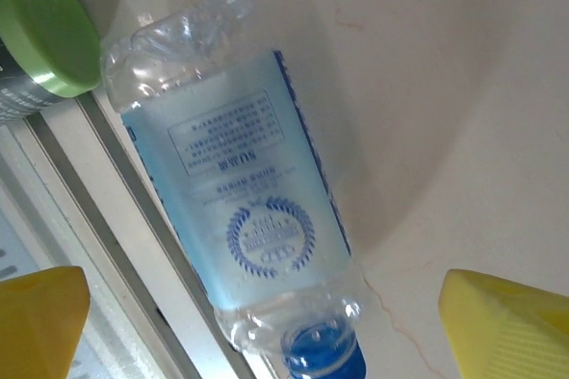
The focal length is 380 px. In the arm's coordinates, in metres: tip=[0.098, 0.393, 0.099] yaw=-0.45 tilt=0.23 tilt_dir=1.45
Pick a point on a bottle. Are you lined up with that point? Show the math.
Bottle: pixel (243, 210)
Where the gripper would land: (270, 234)
Gap right in the image ≈ -0.009 m
Gap up in the image ≈ 0.008 m
Image right, in the arm's axes = (cos(yaw), sin(yaw)) = (cos(-0.45), sin(-0.45)) = (0.900, -0.435)
Image up, in the arm's axes = (-sin(yaw), cos(yaw)) = (0.435, 0.900)
Move = gap right * image right + gap up * image up = -0.009 * (0.900, -0.435) + 0.008 * (0.435, 0.900) = (-0.005, 0.011) m
Target = tip + move = (0.098, 0.393) + (-0.005, 0.011) = (0.093, 0.404) m
Length of the move = sqrt((-0.005)^2 + 0.011^2) = 0.012 m
Lined up (within 0.02 m)? 0.012 < 0.02, so yes
